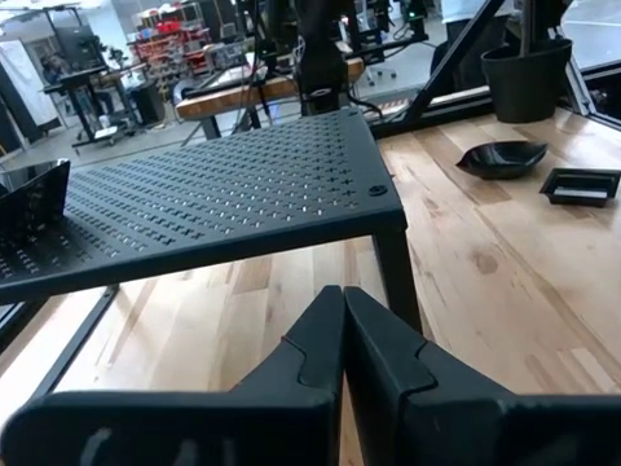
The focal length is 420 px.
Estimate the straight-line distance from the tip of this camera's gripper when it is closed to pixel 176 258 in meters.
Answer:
0.122

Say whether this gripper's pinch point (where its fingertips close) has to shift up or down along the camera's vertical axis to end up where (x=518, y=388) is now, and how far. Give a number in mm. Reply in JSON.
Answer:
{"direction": "down", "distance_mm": 73}

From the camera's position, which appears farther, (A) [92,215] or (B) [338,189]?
(A) [92,215]

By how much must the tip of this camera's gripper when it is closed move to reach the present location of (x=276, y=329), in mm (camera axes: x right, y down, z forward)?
(-39, 61, 244)

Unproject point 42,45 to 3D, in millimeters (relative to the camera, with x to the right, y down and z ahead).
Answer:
(-2226, -1550, 3451)

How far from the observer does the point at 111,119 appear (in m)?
3.760

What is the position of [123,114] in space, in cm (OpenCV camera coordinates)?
(-167.5, -106.0, 374.5)

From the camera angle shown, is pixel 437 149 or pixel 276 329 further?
pixel 437 149

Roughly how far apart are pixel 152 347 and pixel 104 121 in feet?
12.976

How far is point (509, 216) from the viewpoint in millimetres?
418

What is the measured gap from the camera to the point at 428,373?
63 millimetres

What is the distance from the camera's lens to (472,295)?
0.331 metres

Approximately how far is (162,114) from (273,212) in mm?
3954

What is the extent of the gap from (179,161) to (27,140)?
4144 millimetres

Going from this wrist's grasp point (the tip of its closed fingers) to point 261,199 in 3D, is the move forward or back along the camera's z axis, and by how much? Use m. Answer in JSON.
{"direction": "forward", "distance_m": 0.127}

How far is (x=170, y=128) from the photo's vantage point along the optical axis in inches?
148.53

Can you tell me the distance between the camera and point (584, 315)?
0.286 m

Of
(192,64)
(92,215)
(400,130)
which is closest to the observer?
(92,215)

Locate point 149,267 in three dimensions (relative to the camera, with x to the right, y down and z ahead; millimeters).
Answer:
(-80, 17, 208)

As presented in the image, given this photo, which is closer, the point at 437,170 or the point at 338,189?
the point at 338,189

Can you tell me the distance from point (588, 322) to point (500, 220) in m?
0.156

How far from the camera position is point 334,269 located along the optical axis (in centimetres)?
41.1

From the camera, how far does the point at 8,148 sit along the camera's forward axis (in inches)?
140.20

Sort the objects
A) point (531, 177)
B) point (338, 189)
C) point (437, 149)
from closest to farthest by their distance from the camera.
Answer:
point (338, 189)
point (531, 177)
point (437, 149)

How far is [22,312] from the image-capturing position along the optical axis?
46.3 cm

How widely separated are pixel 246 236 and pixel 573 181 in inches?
14.90

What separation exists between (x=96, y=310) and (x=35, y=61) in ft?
13.063
